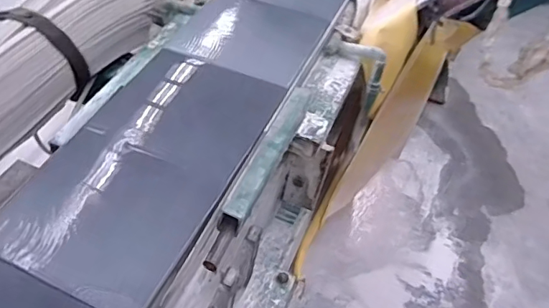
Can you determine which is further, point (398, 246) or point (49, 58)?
point (398, 246)

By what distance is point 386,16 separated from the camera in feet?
4.30

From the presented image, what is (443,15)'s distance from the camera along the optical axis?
3.953 feet

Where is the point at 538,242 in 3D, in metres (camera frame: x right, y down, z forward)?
(0.855, 0.304, 1.786)

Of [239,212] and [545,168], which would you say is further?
[545,168]

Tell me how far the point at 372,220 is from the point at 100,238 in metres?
1.19

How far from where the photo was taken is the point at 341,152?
1501 millimetres

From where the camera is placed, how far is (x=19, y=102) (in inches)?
39.77

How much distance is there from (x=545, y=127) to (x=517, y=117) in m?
0.11

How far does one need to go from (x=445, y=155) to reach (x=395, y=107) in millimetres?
787

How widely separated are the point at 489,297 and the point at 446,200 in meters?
0.39

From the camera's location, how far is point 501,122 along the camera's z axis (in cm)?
225.5

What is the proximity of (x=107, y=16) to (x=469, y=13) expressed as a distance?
82.8 cm

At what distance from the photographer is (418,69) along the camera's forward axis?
1.29m

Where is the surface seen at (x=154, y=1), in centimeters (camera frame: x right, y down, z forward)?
(-31.3, -38.8, 127.1)

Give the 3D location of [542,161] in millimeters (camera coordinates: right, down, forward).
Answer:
(1013, 43, 2122)

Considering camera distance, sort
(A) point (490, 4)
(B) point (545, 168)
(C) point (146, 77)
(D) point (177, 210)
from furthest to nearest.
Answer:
(B) point (545, 168) → (A) point (490, 4) → (C) point (146, 77) → (D) point (177, 210)

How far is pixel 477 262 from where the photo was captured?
1.74m

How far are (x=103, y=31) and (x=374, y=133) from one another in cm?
76.1

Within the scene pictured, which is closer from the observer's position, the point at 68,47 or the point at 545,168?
the point at 68,47

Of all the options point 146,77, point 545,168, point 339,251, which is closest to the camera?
point 146,77

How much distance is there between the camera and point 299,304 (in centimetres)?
110.4

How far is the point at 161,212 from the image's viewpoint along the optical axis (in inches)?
31.39
